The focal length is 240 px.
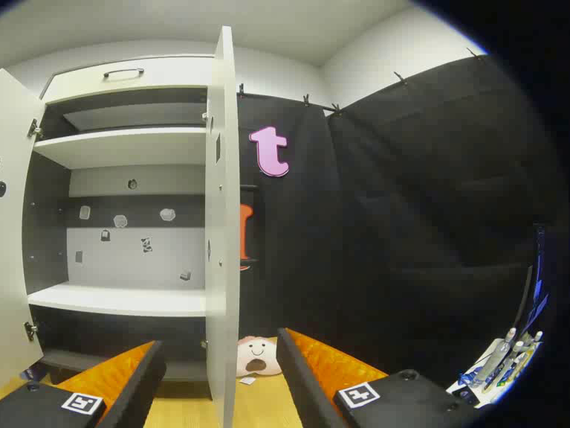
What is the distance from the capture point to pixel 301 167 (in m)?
1.180

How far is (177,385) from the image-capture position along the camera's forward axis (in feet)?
1.590

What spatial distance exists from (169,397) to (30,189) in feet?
2.548

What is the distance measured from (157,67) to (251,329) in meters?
1.201

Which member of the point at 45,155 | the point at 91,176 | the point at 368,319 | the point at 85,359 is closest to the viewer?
the point at 85,359

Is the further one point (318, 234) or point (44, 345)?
point (318, 234)

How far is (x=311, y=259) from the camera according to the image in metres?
1.111

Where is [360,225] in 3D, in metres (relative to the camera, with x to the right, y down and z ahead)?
(0.385, 0.054, 1.164)

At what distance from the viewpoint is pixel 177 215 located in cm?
72.7

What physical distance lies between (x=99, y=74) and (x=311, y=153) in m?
1.032

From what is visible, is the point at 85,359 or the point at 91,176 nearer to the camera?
the point at 85,359

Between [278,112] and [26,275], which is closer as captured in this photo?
[26,275]

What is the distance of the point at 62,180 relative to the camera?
0.516 metres

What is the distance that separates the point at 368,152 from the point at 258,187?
633 millimetres

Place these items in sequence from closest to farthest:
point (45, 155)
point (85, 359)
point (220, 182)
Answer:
point (220, 182), point (85, 359), point (45, 155)

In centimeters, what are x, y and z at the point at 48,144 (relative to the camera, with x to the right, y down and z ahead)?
(-56.3, -23.6, 35.0)

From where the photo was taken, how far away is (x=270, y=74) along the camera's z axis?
5.330ft

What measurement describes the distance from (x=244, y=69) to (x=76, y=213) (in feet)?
5.429

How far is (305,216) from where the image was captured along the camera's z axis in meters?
1.138

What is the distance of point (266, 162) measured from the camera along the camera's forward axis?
1.106 metres

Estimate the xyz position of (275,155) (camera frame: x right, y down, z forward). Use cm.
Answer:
(-3.5, -32.4, 113.4)

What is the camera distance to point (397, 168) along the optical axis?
1.043m

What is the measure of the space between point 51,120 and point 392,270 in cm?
143.5
